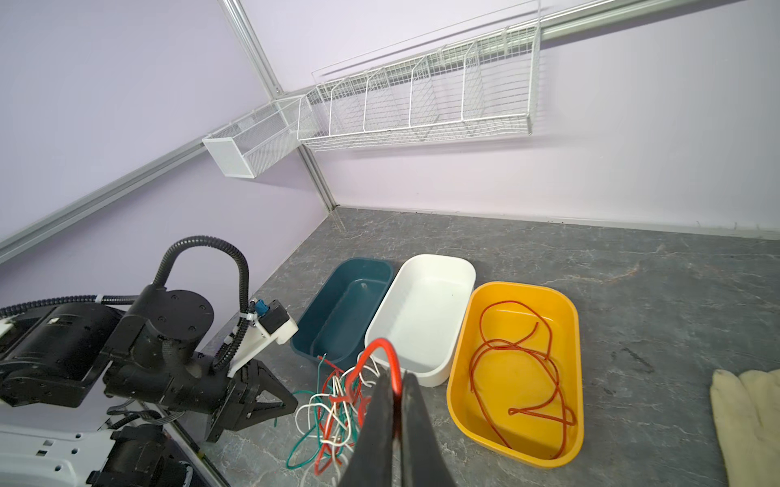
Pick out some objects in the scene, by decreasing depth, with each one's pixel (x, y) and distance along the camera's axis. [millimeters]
white wire basket: [259, 162]; 694 mm
dark teal plastic bin: [335, 324]; 626 mm
white wire basket: [485, 85]; 584 mm
white plastic bin: [421, 313]; 577 mm
yellow plastic bin: [505, 380]; 434 mm

